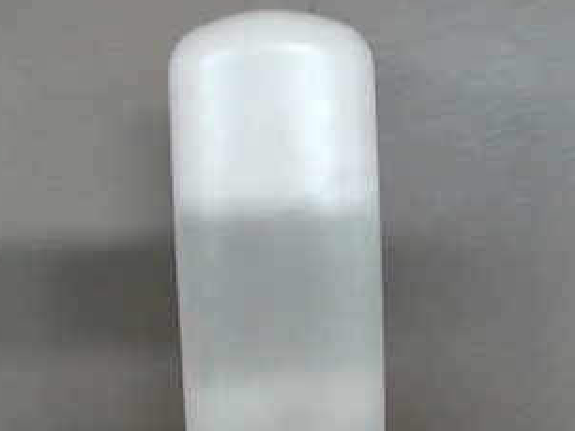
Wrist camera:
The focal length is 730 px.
From the lens, the point at (341, 348) is about 13.0 cm away.
The distance from the point at (470, 178) to the point at (322, 305) is 8.0 cm.
The estimated depth of the point at (322, 305) from the camera is 12.8 cm.
